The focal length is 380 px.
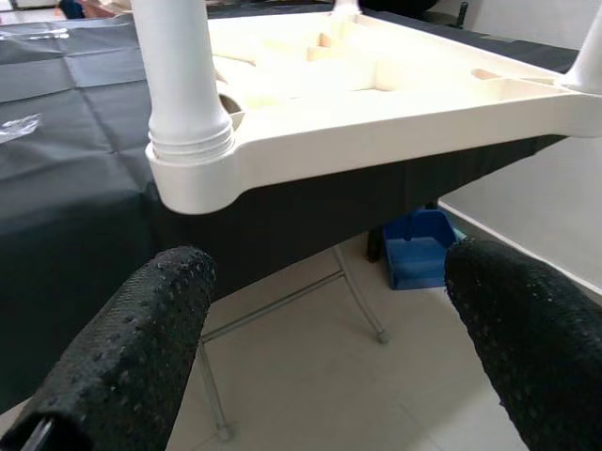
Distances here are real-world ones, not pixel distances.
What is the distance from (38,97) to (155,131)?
340 millimetres

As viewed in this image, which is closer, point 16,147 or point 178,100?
point 178,100

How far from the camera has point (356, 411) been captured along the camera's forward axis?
839 mm

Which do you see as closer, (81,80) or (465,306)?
(465,306)

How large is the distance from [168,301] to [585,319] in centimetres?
7.4

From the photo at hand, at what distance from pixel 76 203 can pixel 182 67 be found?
143 millimetres

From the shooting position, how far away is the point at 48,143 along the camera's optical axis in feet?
1.168

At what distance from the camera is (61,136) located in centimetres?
36.8

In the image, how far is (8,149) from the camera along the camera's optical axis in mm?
346

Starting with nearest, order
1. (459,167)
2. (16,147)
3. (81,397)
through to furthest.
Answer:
(81,397), (16,147), (459,167)

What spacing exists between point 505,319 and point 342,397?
87.3 centimetres

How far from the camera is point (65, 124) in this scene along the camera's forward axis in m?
0.391

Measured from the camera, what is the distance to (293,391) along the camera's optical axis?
2.829 feet

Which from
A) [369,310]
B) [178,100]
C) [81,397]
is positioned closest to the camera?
[81,397]

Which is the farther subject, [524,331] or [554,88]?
[554,88]

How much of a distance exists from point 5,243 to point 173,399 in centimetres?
25.2

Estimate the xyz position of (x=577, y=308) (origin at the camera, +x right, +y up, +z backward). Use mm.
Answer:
(48, -16, -65)

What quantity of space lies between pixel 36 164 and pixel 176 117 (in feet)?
0.611

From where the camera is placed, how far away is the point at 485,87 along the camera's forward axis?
0.396 m

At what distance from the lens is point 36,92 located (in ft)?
1.555

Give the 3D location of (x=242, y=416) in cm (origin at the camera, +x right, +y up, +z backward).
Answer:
(-13.3, -44.0, -82.7)

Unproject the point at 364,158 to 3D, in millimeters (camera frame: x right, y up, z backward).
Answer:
(48, 47, -297)

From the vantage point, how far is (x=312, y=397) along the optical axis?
854mm
